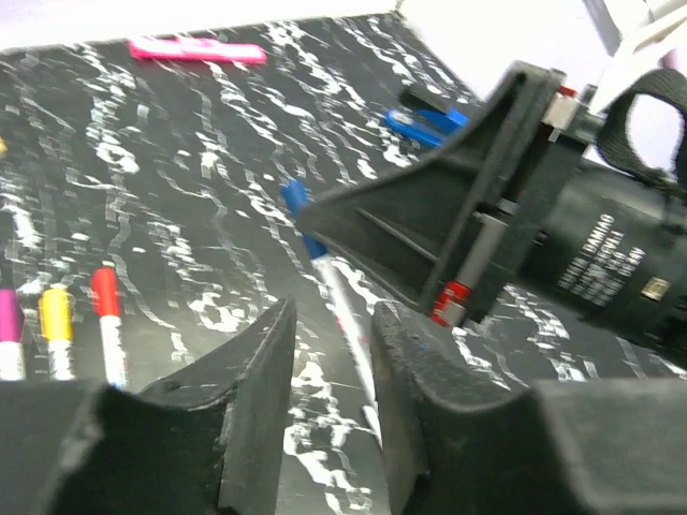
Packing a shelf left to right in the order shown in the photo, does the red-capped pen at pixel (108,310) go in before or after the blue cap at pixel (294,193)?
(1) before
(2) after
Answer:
1
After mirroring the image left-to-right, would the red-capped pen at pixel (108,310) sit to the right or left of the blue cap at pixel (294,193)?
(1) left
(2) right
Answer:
2
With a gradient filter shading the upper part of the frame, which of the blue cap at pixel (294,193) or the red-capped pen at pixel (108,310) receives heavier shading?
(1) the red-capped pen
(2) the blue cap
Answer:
2
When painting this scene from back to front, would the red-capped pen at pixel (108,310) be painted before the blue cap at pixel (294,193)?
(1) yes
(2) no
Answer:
1
